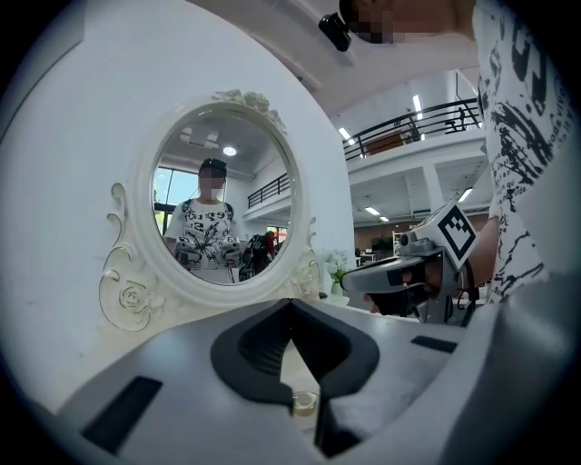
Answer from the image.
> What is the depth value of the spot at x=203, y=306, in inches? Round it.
10 inches.
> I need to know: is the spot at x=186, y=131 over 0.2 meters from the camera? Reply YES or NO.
YES.
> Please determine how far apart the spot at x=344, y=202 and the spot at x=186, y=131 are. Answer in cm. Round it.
92 centimeters.
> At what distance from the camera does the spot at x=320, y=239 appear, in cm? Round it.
58 centimeters.
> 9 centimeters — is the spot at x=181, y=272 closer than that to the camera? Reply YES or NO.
NO.
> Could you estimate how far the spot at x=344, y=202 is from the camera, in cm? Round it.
90 centimeters.
